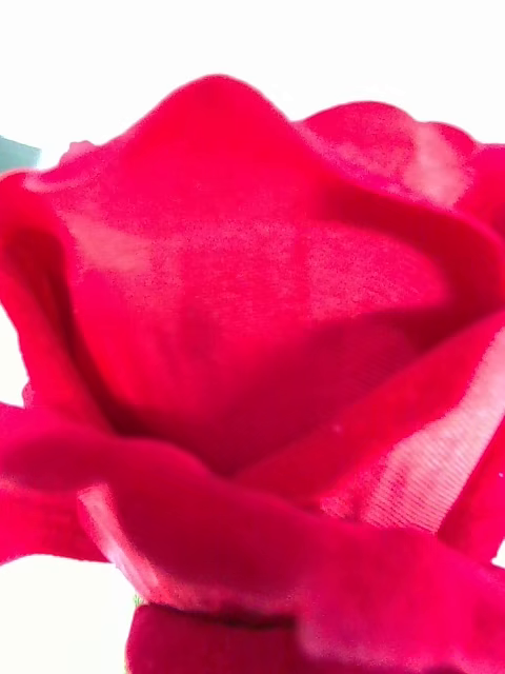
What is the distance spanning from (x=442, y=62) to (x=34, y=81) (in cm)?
15.6

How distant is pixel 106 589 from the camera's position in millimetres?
215

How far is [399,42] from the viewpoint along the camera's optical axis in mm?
160

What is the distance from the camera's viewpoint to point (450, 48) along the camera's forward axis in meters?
0.164

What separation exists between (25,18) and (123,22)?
0.032 meters

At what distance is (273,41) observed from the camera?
153mm

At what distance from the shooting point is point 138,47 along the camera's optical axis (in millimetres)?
146

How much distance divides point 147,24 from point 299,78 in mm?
58

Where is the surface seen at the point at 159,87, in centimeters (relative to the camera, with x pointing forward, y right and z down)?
(15.1, -3.2, -9.2)

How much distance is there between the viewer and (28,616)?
213 millimetres

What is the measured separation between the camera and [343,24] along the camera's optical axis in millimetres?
155

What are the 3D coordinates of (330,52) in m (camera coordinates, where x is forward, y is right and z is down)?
(0.157, 0.032, -0.110)

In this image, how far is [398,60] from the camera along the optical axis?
0.531ft

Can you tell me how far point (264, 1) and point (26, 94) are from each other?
0.301 feet

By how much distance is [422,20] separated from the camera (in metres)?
0.159

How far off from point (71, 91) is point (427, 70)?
0.138 m

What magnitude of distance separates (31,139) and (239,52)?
8.3 cm

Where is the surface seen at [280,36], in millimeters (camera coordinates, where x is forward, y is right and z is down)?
(153, 12, -113)
